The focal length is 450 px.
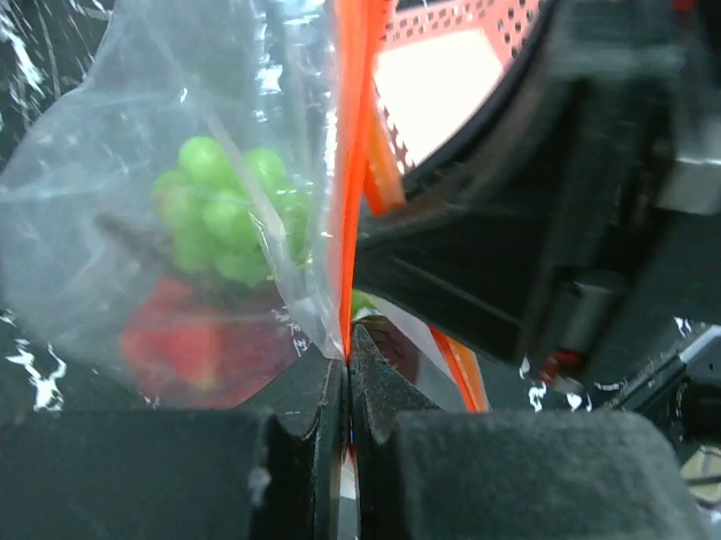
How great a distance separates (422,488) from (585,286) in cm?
8.3

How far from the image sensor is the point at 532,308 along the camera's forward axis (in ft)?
0.374

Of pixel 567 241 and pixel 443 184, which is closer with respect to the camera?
pixel 567 241

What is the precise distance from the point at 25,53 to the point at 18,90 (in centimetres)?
3.0

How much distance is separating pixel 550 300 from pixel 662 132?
4.9cm

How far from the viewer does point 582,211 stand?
0.284 ft

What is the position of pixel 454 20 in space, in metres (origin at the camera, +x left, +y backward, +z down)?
(-0.090, -0.432, -0.239)

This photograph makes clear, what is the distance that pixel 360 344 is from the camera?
0.386 ft

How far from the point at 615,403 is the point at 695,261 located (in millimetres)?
420

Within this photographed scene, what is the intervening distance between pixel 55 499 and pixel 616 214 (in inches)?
3.66

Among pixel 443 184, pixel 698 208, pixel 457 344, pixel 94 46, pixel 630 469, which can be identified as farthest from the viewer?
pixel 94 46

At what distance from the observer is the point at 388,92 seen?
41.1cm

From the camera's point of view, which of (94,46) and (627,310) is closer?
(627,310)

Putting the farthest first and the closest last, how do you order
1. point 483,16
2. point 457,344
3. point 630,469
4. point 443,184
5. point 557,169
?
point 483,16
point 457,344
point 443,184
point 557,169
point 630,469

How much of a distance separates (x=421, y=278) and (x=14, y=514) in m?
0.118

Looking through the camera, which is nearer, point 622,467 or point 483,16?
point 622,467

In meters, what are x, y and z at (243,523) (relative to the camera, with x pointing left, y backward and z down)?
(0.008, -0.031, 0.018)

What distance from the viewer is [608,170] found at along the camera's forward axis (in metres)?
0.078

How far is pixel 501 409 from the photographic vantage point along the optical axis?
0.392 meters

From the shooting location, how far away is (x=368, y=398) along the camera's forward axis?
3.29 inches

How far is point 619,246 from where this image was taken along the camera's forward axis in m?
0.094

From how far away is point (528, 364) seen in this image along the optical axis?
0.435 feet

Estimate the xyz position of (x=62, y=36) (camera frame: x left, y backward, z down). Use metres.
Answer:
(0.222, -0.330, -0.175)
